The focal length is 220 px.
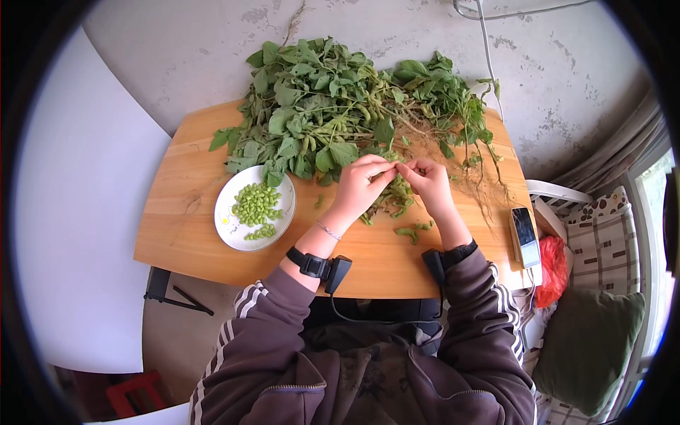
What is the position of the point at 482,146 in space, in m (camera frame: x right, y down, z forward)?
(0.371, -0.213, 0.498)

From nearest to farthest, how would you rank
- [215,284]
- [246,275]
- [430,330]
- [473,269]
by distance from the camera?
[473,269] < [246,275] < [430,330] < [215,284]

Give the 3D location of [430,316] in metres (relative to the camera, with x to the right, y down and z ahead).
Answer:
(0.215, 0.250, 0.512)

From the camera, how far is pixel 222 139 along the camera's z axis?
21.10 inches

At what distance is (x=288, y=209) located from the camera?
0.449 metres

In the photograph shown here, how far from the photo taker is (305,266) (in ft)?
1.146

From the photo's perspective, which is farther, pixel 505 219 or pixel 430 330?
pixel 430 330

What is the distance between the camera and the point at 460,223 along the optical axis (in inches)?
13.81

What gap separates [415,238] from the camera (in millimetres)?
429

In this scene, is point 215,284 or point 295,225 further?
point 215,284

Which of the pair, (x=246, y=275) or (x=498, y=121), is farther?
(x=498, y=121)

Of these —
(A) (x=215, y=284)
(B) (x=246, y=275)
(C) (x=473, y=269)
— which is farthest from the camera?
(A) (x=215, y=284)

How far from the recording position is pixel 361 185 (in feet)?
1.157

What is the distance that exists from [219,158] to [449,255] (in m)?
0.617

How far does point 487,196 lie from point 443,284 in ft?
0.829

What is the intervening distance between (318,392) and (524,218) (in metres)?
0.549

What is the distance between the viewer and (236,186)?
0.464 m

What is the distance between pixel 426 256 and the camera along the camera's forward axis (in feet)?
1.271

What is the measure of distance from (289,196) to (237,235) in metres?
0.146

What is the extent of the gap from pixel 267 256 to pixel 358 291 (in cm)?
20.0

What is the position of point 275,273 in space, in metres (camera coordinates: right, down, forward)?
(-0.126, 0.087, 0.350)

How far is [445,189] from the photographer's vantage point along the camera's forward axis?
0.347 metres

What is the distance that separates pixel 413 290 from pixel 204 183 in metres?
0.569
